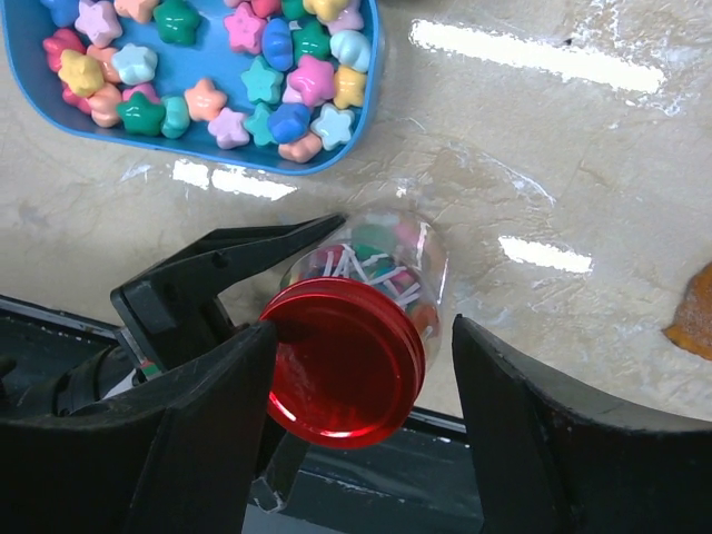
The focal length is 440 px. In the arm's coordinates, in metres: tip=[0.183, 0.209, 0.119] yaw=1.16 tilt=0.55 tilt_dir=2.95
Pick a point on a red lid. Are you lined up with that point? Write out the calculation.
Red lid: at (349, 373)
Spot straight below the gripper: (360, 326)
Error right in the picture ≈ -0.004 m
Error up in the picture ≈ -0.019 m
Picture right, in the arm's axes = (cos(yaw), sin(yaw)) = (cos(1.16), sin(1.16)) = (0.399, 0.917)
Picture up, in the arm's axes = (-sin(yaw), cos(yaw)) = (-0.917, 0.399)
Move = error right · picture right + error up · picture up = -0.004 · (0.399, 0.917) + (-0.019) · (-0.917, 0.399) = (0.016, -0.011) m
Target = tip + move = (0.183, 0.209) + (0.016, -0.011) = (0.199, 0.198) m
Length of the move = √(0.016² + (-0.011)²) = 0.019 m
Lined up (within 0.02 m)? 0.019 < 0.02, so yes
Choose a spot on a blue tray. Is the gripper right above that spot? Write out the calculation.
Blue tray: at (211, 60)
Spot straight below the gripper: (360, 326)
Error right in the picture ≈ -0.101 m
Error up in the picture ≈ 0.098 m
Picture right, in the arm's axes = (cos(yaw), sin(yaw)) = (cos(1.16), sin(1.16)) = (0.399, 0.917)
Picture up, in the arm's axes = (-sin(yaw), cos(yaw)) = (-0.917, 0.399)
Move = error right · picture right + error up · picture up = -0.101 · (0.399, 0.917) + 0.098 · (-0.917, 0.399) = (-0.130, -0.054) m
Target = tip + move = (0.183, 0.209) + (-0.130, -0.054) = (0.053, 0.155) m
Length of the move = √((-0.130)² + (-0.054)²) = 0.141 m
Lined up (within 0.02 m)? 0.141 ≥ 0.02, so no
